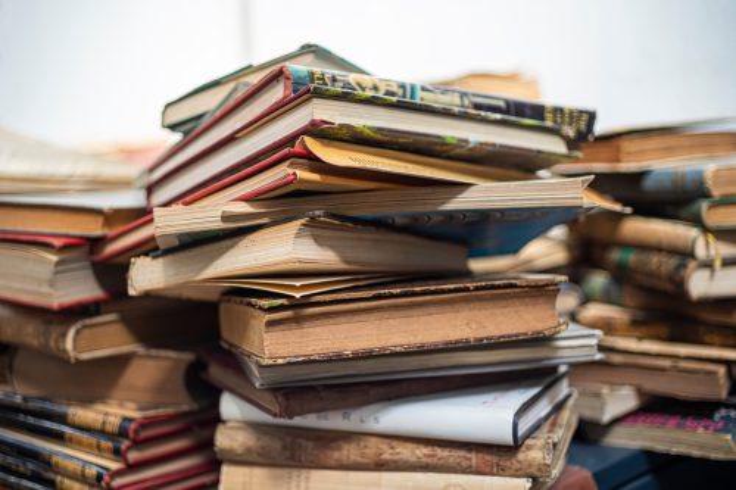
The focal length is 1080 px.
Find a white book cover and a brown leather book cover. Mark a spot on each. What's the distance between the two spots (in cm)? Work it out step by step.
White book cover: at (434, 412), depth: about 66.8 cm
Brown leather book cover: at (398, 451), depth: about 67.5 cm
Offset in the image plane: about 3.4 cm
Depth offset = 67.5 - 66.8 = 0.7 cm
Distance = sqrt(offset in the image plane^2 + depth offset^2) = sqrt(3.4^2 + 0.7^2) = 3.5 cm
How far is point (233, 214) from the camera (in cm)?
62.4
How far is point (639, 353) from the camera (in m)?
0.822
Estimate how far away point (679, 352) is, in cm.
80.8
